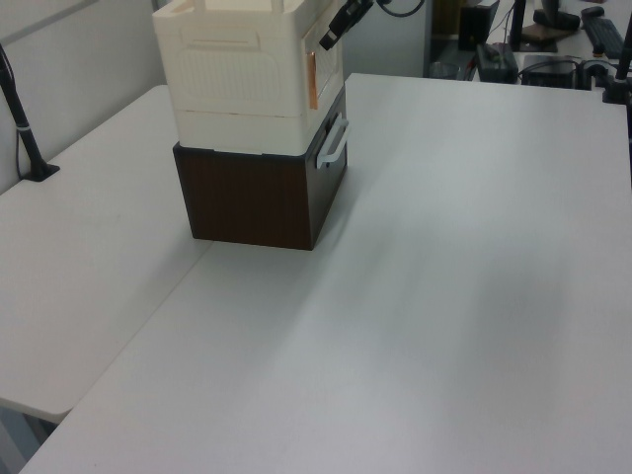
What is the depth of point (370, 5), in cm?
103.2
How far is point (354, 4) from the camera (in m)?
0.987
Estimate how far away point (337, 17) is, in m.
0.997
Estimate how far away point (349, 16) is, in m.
0.980
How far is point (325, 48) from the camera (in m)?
1.071
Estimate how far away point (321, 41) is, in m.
1.060
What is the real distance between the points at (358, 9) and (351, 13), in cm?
2.2
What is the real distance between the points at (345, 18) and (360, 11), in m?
0.043
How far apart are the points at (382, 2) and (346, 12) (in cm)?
6.5
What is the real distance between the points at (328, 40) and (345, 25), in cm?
6.2
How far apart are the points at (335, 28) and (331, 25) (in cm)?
0.8
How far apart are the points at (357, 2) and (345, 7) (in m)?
0.029
